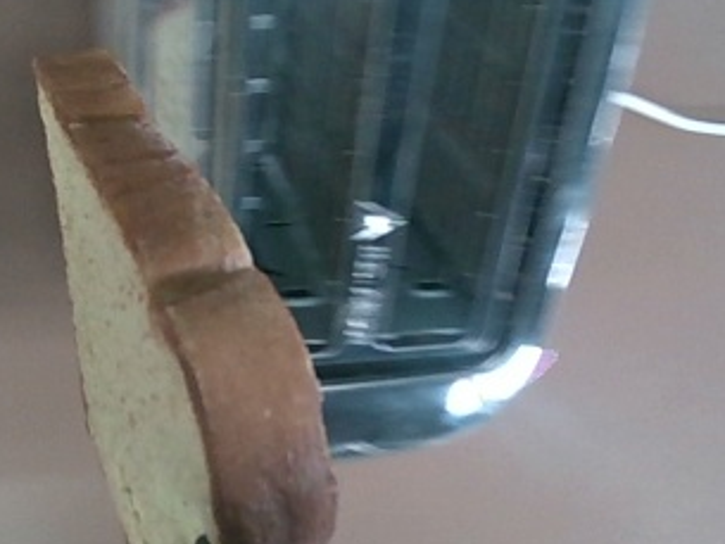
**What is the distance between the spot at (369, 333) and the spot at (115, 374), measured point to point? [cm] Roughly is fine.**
About 15 cm

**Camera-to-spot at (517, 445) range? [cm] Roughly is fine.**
About 65 cm

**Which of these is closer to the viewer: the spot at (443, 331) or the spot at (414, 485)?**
The spot at (443, 331)

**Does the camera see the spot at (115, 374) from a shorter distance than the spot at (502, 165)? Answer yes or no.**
Yes

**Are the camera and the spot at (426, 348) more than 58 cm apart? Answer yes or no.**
No

